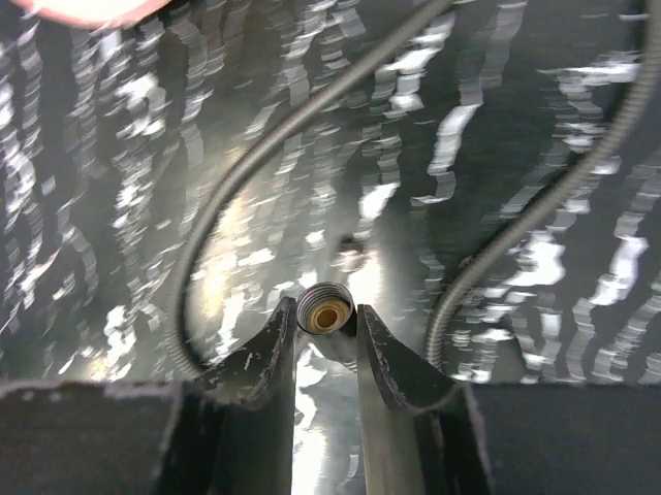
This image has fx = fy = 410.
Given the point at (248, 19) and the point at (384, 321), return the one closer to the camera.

The point at (248, 19)

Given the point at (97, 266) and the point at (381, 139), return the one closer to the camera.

The point at (381, 139)

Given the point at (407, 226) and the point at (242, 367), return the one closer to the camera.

The point at (242, 367)

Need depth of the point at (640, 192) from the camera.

264 millimetres

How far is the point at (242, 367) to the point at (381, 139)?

228 millimetres

